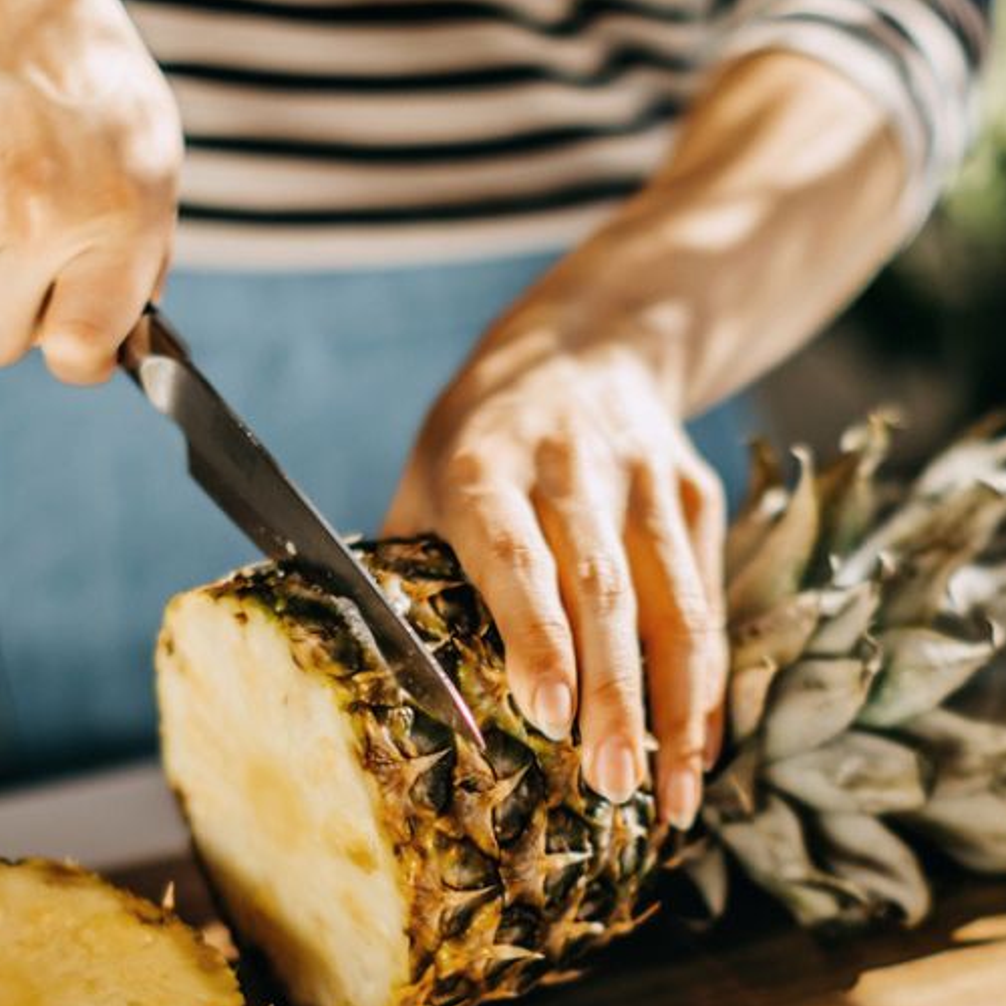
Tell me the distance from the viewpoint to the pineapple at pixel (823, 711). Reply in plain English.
Roughly 84.0 centimetres.
